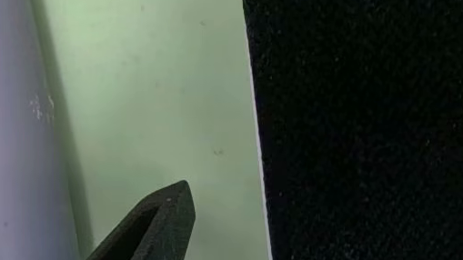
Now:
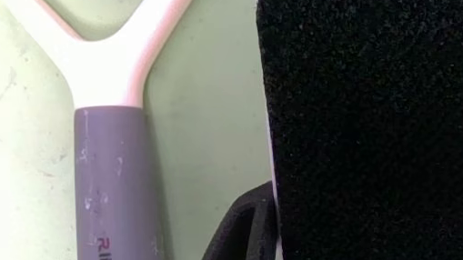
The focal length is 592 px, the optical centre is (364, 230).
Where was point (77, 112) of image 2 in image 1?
out of view
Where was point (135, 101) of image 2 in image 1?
out of view
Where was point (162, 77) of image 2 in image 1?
out of view
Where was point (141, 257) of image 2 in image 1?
[16, 120]
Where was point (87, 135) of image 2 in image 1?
out of view
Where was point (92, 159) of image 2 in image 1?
out of view
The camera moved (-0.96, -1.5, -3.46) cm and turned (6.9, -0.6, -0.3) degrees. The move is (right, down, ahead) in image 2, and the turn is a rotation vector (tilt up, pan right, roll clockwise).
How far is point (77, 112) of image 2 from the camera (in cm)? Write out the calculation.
Match in image 1: out of view, so can't triangulate
Estimated depth ≈ 15.3 cm
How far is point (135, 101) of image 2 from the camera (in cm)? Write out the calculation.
Match in image 1: out of view, so can't triangulate
Estimated depth ≈ 15.6 cm
